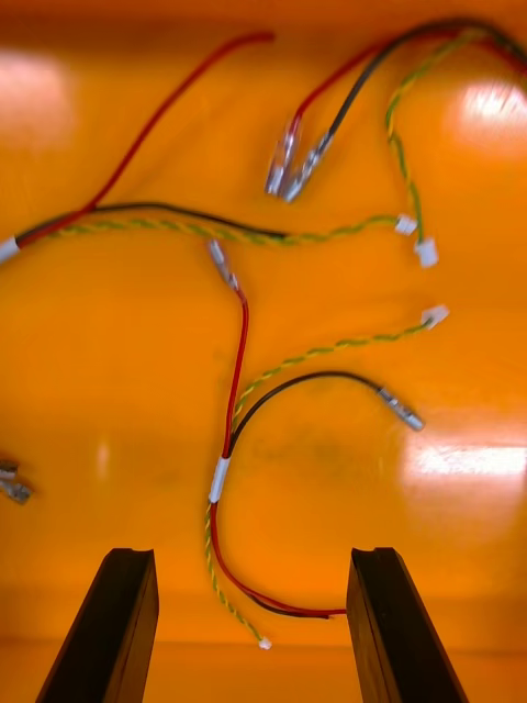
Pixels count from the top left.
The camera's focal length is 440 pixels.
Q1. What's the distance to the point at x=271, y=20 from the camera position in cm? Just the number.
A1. 11.4

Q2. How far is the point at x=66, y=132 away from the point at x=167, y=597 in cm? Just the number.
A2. 20.1

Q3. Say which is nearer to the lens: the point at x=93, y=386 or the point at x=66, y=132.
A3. point at x=66, y=132

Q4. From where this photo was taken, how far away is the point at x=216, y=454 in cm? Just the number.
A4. 17.3

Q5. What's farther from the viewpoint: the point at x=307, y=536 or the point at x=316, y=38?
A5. point at x=307, y=536

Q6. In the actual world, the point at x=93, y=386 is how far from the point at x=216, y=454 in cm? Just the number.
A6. 5.4

